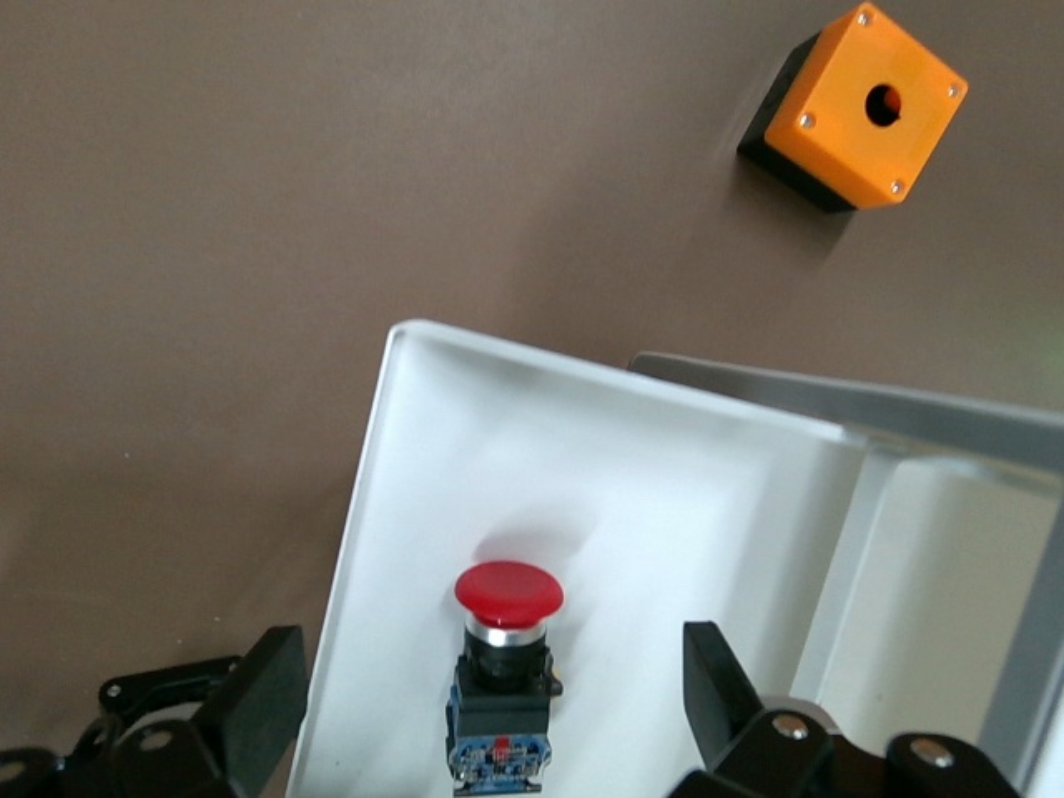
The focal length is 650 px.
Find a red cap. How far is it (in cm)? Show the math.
Location: (507, 594)
Edges: (456, 594), (562, 594)
Size in the image = 562 - 456 = 106 px
Real size ≈ 3.6 cm
Depth = focal length · real size / size in the image = 650 · 3.6 / 106 = 22.1 cm
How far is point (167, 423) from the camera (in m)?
0.36
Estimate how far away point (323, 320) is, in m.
0.36
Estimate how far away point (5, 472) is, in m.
0.35
